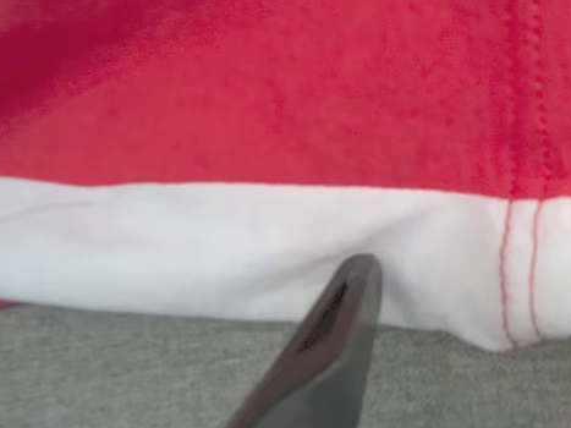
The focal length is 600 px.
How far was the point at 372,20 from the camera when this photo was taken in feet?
0.364

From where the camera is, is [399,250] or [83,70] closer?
[399,250]

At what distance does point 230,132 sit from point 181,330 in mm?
38

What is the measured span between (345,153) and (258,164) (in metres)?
0.017

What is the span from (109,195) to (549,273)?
0.085 m

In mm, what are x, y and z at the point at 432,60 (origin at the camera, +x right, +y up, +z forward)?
(25, 27, 105)

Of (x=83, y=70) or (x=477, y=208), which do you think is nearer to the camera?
(x=477, y=208)

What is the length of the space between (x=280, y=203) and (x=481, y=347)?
0.145ft

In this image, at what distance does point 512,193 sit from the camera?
0.311 ft

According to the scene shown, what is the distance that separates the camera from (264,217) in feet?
0.376

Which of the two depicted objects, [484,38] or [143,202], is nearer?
[484,38]

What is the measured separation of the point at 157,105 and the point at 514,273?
0.252 feet

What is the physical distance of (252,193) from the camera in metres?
0.117

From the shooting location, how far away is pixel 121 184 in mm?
129

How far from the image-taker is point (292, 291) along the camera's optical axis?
114mm

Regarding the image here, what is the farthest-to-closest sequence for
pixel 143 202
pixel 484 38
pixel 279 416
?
pixel 143 202 → pixel 484 38 → pixel 279 416

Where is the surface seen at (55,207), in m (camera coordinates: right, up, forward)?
(-0.043, 0.001, 0.133)

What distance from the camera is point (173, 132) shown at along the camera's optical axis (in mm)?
126

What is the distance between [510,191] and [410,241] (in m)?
0.019

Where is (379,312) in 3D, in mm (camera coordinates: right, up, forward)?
(15, -16, 101)

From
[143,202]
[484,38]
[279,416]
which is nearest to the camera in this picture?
[279,416]

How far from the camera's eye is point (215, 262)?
116 millimetres

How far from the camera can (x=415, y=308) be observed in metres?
0.103
